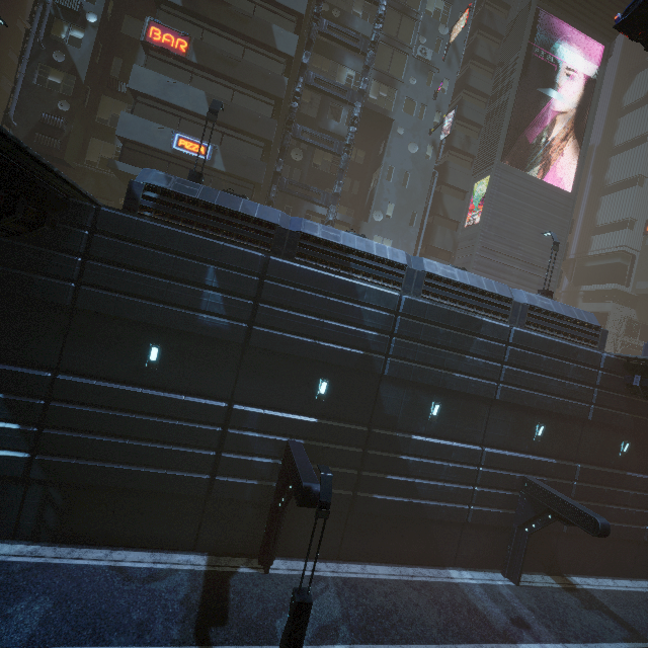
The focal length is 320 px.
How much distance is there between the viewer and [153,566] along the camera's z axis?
11531 mm

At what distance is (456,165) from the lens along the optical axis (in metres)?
30.4

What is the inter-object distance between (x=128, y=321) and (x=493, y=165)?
99.3 ft

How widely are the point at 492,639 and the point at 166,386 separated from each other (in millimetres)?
15280

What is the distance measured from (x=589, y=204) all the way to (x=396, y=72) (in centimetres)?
4076

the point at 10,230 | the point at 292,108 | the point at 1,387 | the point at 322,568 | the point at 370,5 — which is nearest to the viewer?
the point at 10,230

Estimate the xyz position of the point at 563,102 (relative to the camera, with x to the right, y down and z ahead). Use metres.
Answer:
(43.28, -39.99, 58.56)

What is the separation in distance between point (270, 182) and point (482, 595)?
2743 centimetres

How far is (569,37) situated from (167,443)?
9198cm

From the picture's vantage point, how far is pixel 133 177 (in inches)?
811

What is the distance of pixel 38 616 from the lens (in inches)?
355

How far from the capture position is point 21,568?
33.7ft

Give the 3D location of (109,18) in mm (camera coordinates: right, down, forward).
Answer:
(-14231, -20286, 21531)

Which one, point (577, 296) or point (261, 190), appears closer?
point (261, 190)

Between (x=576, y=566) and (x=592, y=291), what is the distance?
41.1 metres

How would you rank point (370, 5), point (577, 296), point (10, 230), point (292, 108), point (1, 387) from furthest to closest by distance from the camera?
1. point (577, 296)
2. point (370, 5)
3. point (292, 108)
4. point (1, 387)
5. point (10, 230)

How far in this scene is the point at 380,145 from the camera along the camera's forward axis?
29609 millimetres

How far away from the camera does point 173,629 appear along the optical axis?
31.3 feet

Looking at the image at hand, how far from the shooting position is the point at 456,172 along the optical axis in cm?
3044

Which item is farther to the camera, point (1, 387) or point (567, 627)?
point (567, 627)

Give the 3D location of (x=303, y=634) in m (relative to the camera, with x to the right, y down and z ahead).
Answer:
(-0.55, 8.22, 8.59)

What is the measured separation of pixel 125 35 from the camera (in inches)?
874

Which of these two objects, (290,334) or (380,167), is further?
(380,167)
